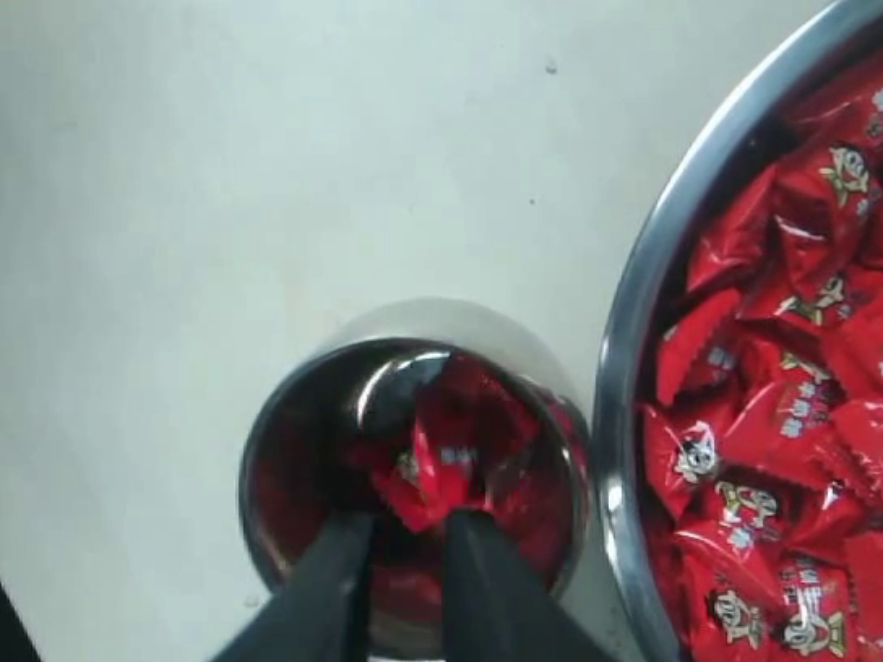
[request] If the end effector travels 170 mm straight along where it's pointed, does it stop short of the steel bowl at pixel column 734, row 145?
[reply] No
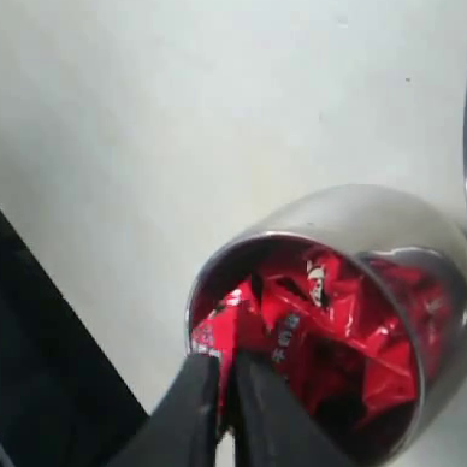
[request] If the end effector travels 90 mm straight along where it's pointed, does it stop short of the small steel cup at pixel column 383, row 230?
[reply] No
